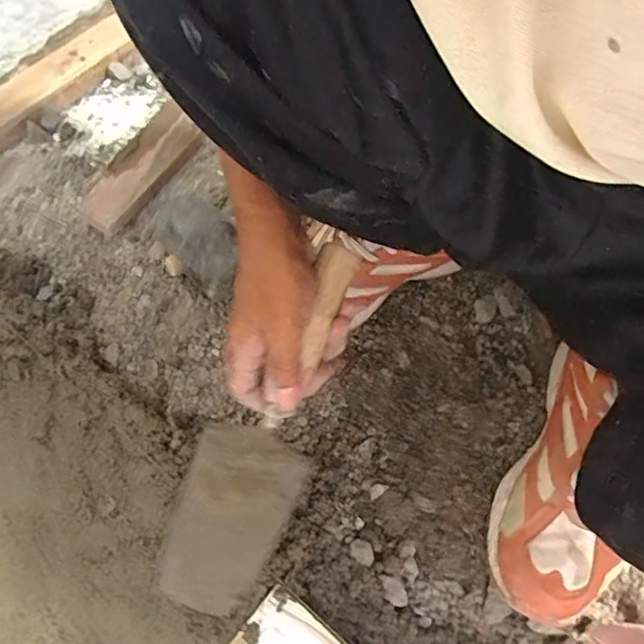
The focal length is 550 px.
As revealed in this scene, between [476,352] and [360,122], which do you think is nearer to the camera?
[360,122]

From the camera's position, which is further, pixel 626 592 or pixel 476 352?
pixel 476 352

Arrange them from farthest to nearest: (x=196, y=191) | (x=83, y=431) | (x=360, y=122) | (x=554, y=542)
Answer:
(x=196, y=191), (x=83, y=431), (x=554, y=542), (x=360, y=122)

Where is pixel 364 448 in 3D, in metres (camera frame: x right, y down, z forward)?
(0.040, 0.118, 0.516)

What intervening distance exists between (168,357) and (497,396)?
33.1cm

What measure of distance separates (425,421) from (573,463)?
0.138m

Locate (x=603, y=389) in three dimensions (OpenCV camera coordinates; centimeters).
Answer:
(22.4, 5.4, 44.1)

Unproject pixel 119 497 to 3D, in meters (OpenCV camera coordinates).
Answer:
(-0.166, 0.144, 0.454)

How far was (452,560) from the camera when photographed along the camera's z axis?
47.6cm

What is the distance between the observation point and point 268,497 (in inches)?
17.37

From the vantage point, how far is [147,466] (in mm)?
467

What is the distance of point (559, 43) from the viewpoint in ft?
0.657

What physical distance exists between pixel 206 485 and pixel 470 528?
235 mm

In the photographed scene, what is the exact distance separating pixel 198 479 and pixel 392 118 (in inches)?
12.27

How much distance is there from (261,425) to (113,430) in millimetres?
140

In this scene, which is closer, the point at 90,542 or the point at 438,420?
the point at 90,542

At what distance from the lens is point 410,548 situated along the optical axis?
47.7 cm

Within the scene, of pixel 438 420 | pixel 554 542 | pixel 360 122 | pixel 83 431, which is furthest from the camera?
pixel 438 420

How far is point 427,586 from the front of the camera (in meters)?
0.463

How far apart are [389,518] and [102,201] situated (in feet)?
1.459

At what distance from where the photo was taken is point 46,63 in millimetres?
723

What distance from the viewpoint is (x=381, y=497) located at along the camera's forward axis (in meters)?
0.500

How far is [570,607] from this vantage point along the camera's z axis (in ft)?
1.352
